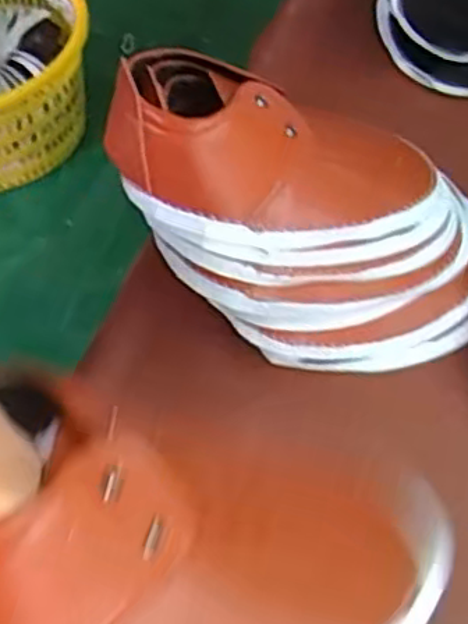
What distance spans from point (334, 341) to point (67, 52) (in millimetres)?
1153

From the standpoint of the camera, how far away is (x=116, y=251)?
155.9cm

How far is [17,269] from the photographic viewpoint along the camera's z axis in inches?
61.52

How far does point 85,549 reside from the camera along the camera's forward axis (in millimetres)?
352

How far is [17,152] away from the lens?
5.060 ft

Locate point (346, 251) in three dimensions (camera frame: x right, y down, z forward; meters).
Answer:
(0.077, -0.043, 0.536)

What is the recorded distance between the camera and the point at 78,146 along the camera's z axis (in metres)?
1.71

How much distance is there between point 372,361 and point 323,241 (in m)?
0.12

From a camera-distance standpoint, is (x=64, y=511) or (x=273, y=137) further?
(x=273, y=137)

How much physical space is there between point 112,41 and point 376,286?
1.54m

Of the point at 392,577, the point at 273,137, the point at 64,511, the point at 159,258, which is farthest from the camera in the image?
the point at 159,258

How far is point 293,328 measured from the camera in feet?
1.86

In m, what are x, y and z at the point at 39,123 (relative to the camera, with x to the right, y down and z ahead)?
(-0.370, -0.365, 1.509)

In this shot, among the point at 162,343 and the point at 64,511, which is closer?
the point at 64,511

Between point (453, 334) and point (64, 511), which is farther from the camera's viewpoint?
point (453, 334)

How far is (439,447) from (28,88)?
1139 mm

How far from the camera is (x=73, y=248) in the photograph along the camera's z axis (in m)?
1.57

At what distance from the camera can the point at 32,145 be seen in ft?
5.07

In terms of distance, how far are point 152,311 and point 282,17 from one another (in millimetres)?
387

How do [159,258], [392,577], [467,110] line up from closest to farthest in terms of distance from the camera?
[392,577]
[159,258]
[467,110]

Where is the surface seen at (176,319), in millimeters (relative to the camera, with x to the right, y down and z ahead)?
(-42, 3, 604)

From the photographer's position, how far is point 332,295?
0.55 meters

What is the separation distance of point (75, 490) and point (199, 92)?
33.0cm
